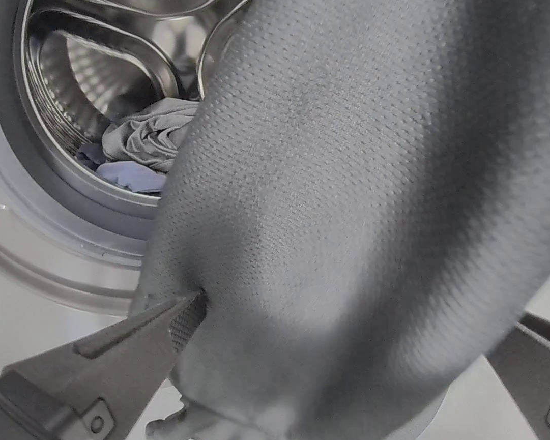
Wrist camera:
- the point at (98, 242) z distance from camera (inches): 8.0
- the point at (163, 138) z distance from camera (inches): 12.1
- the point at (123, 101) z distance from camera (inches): 15.2
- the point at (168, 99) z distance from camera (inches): 13.1
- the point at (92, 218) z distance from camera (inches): 8.0
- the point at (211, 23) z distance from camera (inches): 13.5
